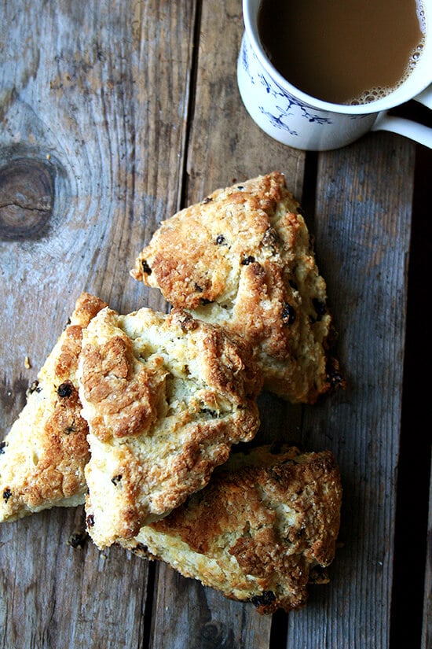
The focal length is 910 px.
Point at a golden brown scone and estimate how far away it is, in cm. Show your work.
Location: (159, 414)
Opposite edges: (104, 546), (192, 317)
Size in the image = sqrt((192 - 104)^2 + (546 - 317)^2) = 245 px
Real size ≈ 10.5 cm
Distance from the camera = focal length * real size / size in the image = 910 * 10.5 / 245 = 39.0 cm
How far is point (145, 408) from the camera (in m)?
0.381
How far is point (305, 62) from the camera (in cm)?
42.8
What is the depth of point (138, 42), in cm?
48.7
